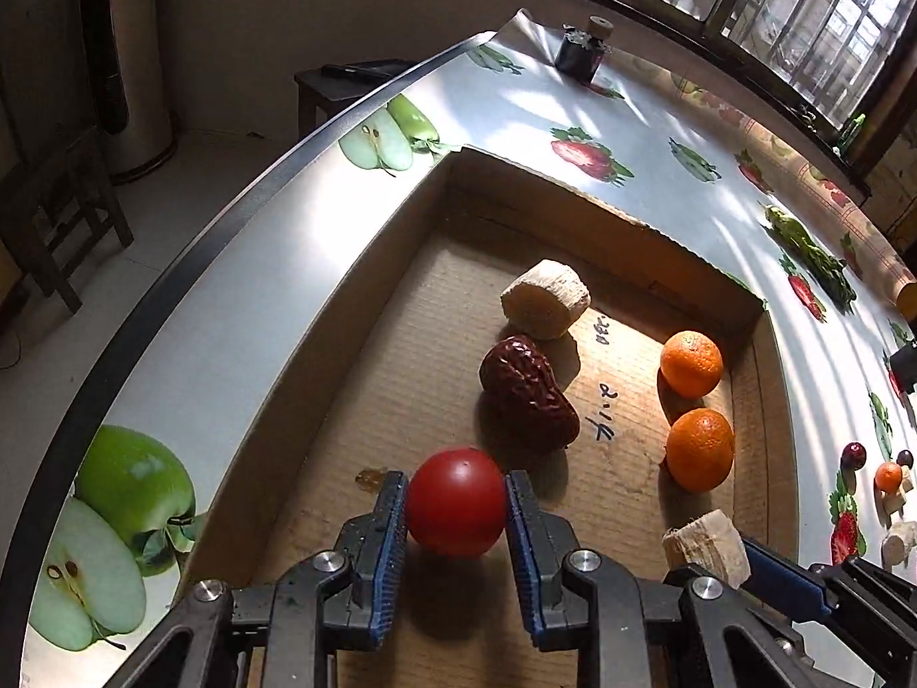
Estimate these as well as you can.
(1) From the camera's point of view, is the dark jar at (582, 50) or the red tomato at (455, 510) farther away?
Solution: Of the two, the red tomato at (455, 510) and the dark jar at (582, 50), the farther is the dark jar.
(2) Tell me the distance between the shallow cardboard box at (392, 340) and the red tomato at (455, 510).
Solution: Straight-line distance, the shallow cardboard box at (392, 340) to the red tomato at (455, 510): 8.3 cm.
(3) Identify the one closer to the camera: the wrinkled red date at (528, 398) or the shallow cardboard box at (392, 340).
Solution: Between the shallow cardboard box at (392, 340) and the wrinkled red date at (528, 398), the nearer to the camera turns out to be the wrinkled red date.
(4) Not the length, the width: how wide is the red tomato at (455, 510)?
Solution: From the image, the width of the red tomato at (455, 510) is estimated at 2.7 cm.
